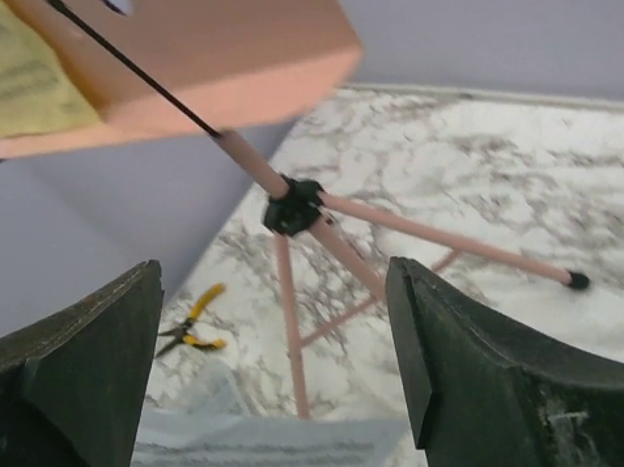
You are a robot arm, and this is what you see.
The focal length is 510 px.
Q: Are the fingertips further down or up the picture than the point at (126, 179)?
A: down
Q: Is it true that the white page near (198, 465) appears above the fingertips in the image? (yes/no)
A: no
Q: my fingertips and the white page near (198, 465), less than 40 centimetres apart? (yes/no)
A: yes
